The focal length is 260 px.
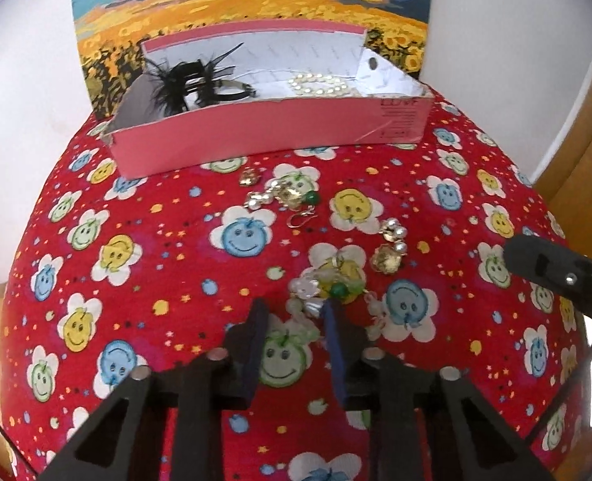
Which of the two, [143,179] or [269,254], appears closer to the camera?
[269,254]

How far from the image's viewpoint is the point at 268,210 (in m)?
0.159

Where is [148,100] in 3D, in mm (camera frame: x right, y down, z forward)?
(-168, -160, 224)

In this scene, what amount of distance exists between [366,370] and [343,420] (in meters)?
0.045

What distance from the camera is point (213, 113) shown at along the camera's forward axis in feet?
0.483

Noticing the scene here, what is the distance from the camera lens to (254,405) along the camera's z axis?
9.6 cm

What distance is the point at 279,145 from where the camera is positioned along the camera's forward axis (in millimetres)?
187

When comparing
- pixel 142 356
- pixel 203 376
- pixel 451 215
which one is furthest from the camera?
pixel 451 215

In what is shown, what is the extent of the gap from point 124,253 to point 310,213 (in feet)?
0.405

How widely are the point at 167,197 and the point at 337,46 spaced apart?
272 mm

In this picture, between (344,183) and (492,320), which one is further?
(344,183)

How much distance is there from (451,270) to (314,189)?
0.106 meters

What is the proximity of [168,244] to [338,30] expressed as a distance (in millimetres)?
300

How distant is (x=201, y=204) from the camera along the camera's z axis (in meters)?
0.160

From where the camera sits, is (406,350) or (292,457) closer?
(292,457)

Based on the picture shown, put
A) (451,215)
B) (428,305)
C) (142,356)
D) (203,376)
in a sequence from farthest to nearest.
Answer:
(451,215) → (428,305) → (142,356) → (203,376)

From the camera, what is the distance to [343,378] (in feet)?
0.233

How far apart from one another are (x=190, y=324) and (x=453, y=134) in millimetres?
315

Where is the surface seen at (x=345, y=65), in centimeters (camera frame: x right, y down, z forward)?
(6.6, -23.4, 27.8)

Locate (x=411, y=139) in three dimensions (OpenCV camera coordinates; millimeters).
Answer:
(110, -96, 212)

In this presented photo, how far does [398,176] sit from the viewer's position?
18.6 centimetres

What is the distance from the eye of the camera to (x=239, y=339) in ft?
0.287

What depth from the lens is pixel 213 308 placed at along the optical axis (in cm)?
12.3
